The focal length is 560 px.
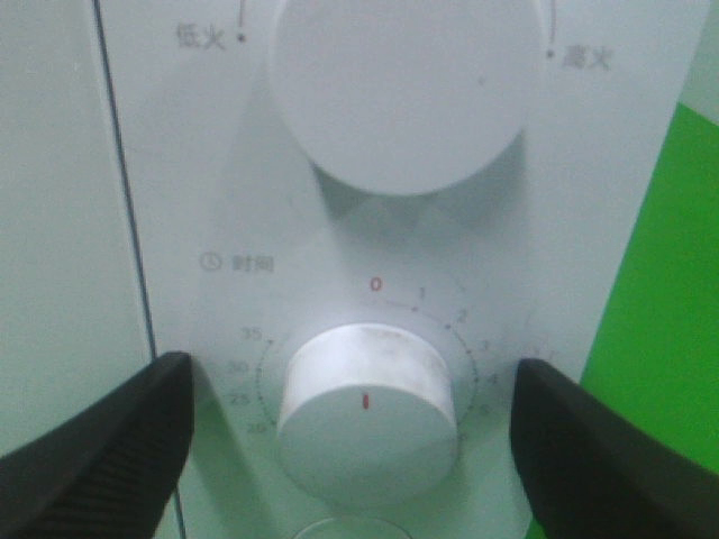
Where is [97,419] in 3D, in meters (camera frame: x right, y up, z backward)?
(-0.040, -0.026, -0.085)

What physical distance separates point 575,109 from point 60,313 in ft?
0.336

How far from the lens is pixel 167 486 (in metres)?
0.104

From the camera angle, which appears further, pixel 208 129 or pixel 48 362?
pixel 48 362

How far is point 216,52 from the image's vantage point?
8.8cm

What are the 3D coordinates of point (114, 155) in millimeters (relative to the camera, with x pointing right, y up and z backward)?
(-42, 16, -96)

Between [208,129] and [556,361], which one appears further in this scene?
[556,361]

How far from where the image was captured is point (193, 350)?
116mm

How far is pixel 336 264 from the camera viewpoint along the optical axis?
0.350 feet

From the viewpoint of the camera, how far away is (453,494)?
0.141m

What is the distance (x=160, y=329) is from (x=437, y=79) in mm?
74

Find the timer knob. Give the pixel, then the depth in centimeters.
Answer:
[365, 410], 10.6 centimeters

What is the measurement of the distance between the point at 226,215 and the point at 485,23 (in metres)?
0.054

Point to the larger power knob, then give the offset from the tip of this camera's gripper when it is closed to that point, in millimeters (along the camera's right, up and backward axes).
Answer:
[399,84], offset (5, 53, 45)

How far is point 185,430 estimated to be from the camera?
11.2cm

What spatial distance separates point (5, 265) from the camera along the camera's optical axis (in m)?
0.105

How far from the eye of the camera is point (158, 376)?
100mm

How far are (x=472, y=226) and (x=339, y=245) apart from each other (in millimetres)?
25

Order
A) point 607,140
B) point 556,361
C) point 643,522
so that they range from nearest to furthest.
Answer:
1. point 643,522
2. point 607,140
3. point 556,361
